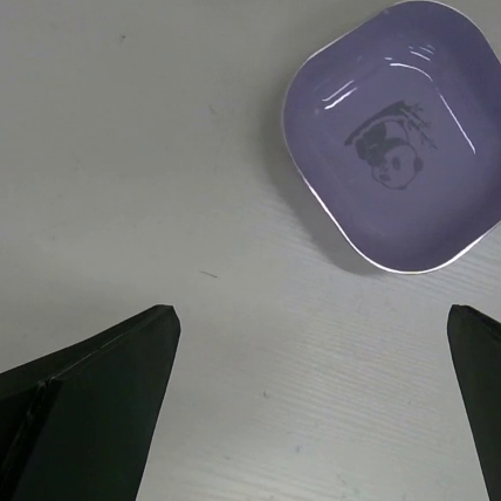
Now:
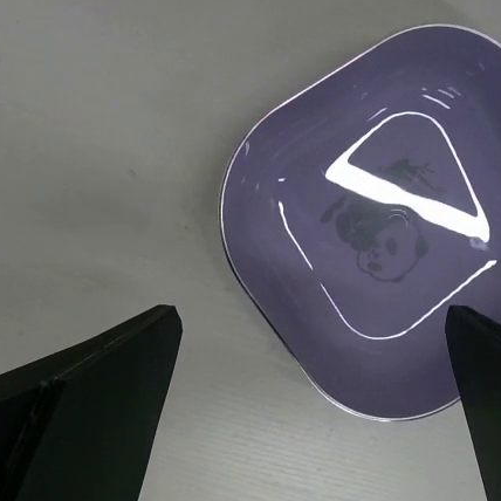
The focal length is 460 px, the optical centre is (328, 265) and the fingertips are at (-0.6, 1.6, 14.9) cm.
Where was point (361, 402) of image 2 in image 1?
[382, 261]
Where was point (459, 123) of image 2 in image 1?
[438, 72]
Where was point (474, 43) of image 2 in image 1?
[443, 13]
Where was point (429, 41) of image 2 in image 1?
[411, 12]
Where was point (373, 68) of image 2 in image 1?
[374, 32]
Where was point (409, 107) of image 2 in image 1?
[401, 60]
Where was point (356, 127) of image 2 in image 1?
[365, 75]
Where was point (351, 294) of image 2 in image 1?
[369, 197]
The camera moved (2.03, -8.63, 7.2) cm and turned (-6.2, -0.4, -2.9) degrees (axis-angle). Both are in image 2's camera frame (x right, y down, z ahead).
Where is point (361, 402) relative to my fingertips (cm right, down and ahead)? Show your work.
Match in image 1: (382, 261)
Lens distortion: small
Without the rotation = (382, 261) rotated by (6.2, 0.4, 2.9) degrees = (387, 214)
Parallax in y = 214 - 402 = -188 px
Pixels from centre = 214 - 265 = -51 px
Depth = (focal length × move down - pixels from centre × move ahead) / parallax = (460 × (-8.63) - (-51) × 7.2) / (-188) = (-3969.8 - (-367.2)) / (-188) = -3602.6 / (-188) = 19.2 cm
Right of the camera = (x - centre x) × depth / focal length = (361 - 328) × 19.2 / 460 = 1.4 cm
Down from the camera = (y - centre y) × depth / focal length = (402 - 265) × 19.2 / 460 = 5.7 cm
Offset = (right, down, depth) - fingertips = (1.4, 5.7, 19.2) - (-0.6, 1.6, 14.9) = (2.0, 4.1, 4.3) cm
Between the fingers? no
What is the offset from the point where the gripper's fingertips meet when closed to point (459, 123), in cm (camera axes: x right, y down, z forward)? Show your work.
Match in image 1: (438, 72)
Lens distortion: small
Without the rotation = (438, 72) rotated by (6.2, 0.4, 2.9) degrees = (459, 16)
Parallax in y = 16 - 123 = -107 px
Pixels from centre = 16 - 265 = -249 px
Depth = (focal length × move down - pixels from centre × move ahead) / parallax = (460 × (-8.63) - (-249) × 7.2) / (-107) = (-3969.8 - (-1792.8)) / (-107) = -2177 / (-107) = 20.3 cm
Right of the camera = (x - centre x) × depth / focal length = (459 - 328) × 20.3 / 460 = 5.8 cm
Down from the camera = (y - centre y) × depth / focal length = (123 - 265) × 20.3 / 460 = -6.3 cm
Offset = (right, down, depth) - fingertips = (5.8, -6.3, 20.3) - (-0.6, 1.6, 14.9) = (6.4, -7.9, 5.4) cm
Between the fingers? no
